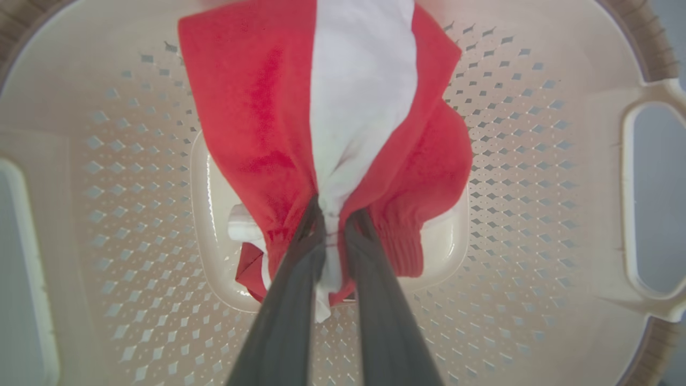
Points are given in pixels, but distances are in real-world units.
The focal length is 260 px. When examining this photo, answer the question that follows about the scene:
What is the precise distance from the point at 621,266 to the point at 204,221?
0.945 feet

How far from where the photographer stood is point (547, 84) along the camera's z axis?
17.1 cm

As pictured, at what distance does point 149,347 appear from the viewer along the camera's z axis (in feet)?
0.481

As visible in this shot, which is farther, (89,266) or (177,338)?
(177,338)

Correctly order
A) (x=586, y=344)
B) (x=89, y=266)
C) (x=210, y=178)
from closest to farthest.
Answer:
(x=89, y=266), (x=586, y=344), (x=210, y=178)

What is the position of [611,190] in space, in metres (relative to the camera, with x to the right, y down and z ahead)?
(0.167, 0.002, 0.156)

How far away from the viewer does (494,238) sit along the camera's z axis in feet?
0.824

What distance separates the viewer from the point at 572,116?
0.169 meters

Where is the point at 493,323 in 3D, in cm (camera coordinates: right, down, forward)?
(12.3, 11.1, 21.0)

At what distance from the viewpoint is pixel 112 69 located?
0.121 meters

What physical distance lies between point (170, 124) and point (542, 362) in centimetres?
28.6

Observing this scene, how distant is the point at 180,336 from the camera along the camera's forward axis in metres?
0.167

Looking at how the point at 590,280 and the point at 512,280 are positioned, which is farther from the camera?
the point at 512,280

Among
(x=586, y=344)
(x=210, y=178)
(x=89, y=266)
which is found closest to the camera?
(x=89, y=266)

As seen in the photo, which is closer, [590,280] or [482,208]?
[590,280]

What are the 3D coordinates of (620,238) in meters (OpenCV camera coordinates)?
(0.170, 0.032, 0.153)

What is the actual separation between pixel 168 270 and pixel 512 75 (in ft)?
0.877

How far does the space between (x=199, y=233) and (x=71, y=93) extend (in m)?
0.125

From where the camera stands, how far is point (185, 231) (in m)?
0.192

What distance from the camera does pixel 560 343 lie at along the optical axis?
168 mm

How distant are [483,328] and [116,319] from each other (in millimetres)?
246

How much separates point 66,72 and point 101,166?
0.046 meters

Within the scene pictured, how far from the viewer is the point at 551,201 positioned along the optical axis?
19.7cm
